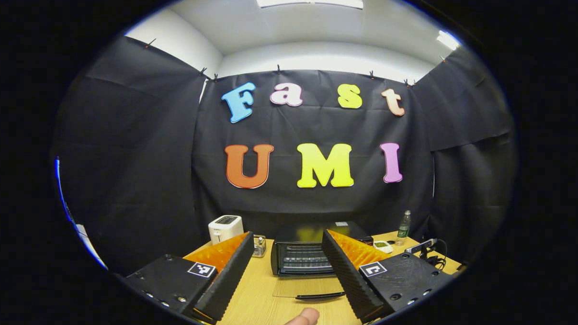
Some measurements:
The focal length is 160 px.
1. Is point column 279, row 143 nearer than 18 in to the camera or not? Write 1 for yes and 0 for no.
0
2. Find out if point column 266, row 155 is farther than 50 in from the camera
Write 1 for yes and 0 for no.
0
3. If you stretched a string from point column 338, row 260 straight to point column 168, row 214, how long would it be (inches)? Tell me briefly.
Just about 37.3 in.
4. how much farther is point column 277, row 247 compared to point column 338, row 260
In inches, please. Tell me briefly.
Something like 12.0 in.
